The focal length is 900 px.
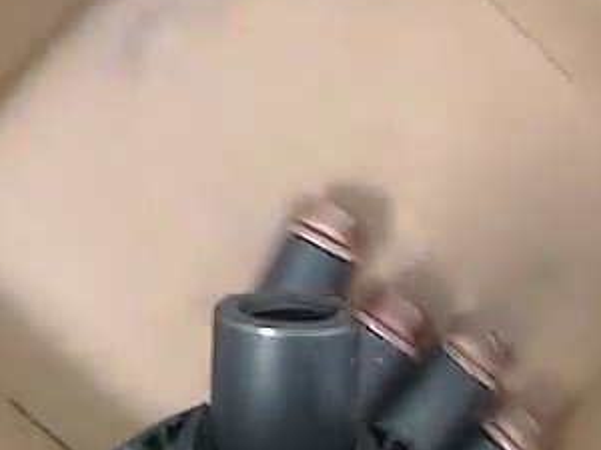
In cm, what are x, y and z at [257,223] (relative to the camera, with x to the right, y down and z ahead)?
(-1.1, 0.0, 22.5)

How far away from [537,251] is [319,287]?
6.0 centimetres

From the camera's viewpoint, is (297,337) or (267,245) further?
(267,245)

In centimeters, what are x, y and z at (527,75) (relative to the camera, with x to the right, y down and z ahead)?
(5.7, -3.8, 22.8)

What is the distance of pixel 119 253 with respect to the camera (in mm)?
223

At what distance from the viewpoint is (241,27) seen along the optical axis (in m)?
0.23

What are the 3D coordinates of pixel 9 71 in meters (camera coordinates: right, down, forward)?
(-0.070, -0.037, 0.223)

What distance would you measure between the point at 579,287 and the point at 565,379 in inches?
0.93

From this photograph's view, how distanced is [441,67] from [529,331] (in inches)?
2.76

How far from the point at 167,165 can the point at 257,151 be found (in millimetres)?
22

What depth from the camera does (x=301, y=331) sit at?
0.361ft

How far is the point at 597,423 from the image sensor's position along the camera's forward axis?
208 mm

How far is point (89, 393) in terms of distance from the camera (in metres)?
0.22

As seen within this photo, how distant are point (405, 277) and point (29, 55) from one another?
0.11 m

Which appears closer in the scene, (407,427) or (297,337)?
(297,337)

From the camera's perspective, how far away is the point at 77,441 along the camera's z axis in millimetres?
216

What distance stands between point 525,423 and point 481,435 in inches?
0.48

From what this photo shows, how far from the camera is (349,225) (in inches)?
8.30

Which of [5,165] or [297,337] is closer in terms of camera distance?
[297,337]

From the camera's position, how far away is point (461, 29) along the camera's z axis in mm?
229

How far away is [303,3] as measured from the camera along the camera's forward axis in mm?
231
